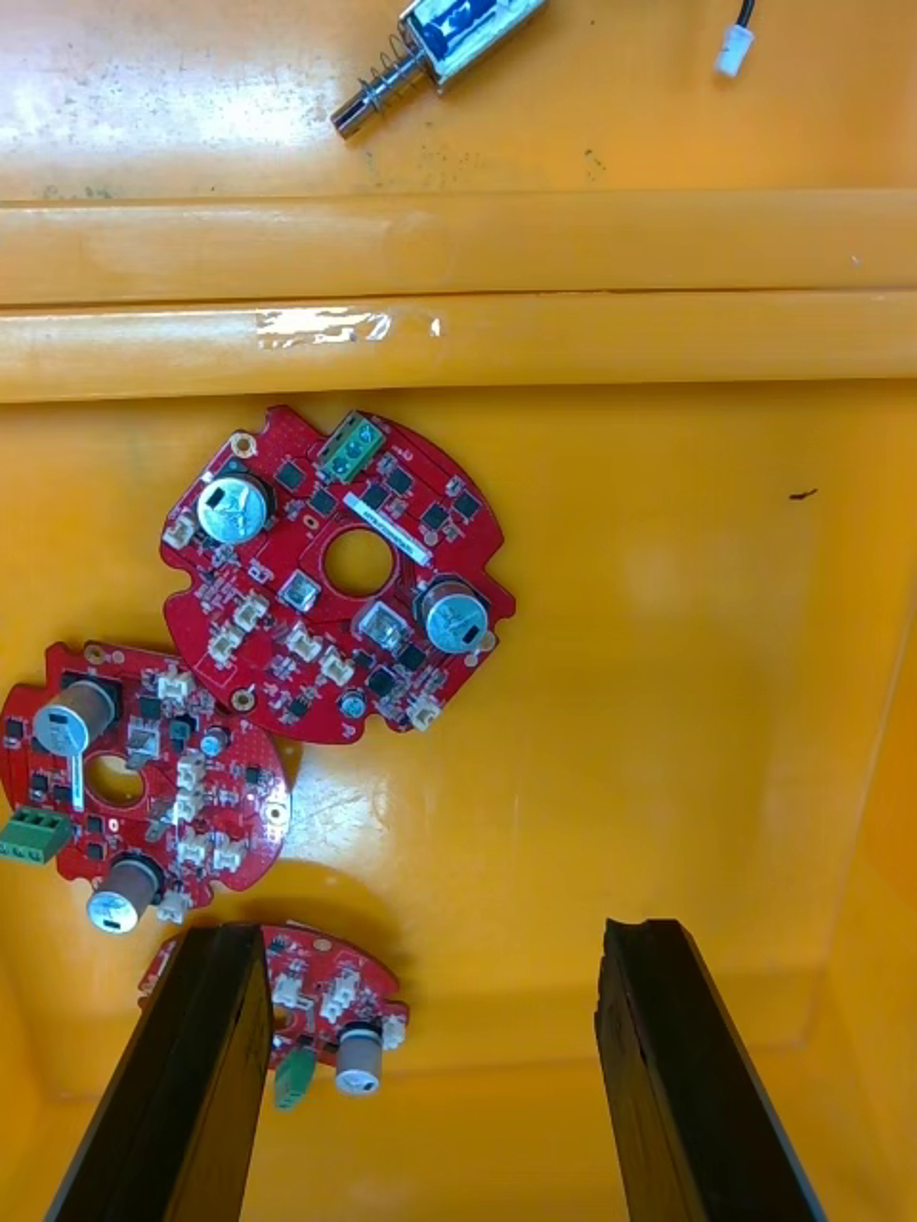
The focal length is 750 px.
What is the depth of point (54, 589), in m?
0.210
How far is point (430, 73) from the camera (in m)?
0.162
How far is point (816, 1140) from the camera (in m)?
0.271
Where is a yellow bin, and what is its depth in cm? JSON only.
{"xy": [644, 319], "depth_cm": 12.9}
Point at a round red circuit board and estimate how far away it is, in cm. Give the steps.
Pixel: (268, 625)
Opposite edges: (205, 472), (461, 686)
Apparent span = √((461 - 205)² + (686 - 472)²) = 334 px
Actual span ≈ 9.1 cm
Distance = focal length · actual span / apparent span = 750 · 9.1 / 334 = 20.4 cm
